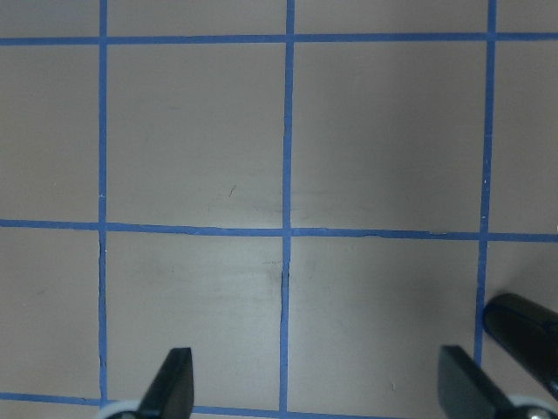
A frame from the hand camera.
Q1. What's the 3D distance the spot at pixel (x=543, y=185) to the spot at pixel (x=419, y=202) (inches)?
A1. 5.8

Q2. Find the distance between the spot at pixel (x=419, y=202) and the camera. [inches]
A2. 19.5

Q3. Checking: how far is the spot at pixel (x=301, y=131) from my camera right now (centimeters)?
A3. 50.2

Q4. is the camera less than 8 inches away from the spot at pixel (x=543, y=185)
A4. No

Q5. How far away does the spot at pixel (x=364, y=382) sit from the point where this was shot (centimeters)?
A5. 51.2

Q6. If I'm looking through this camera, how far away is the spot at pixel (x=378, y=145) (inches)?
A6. 19.5

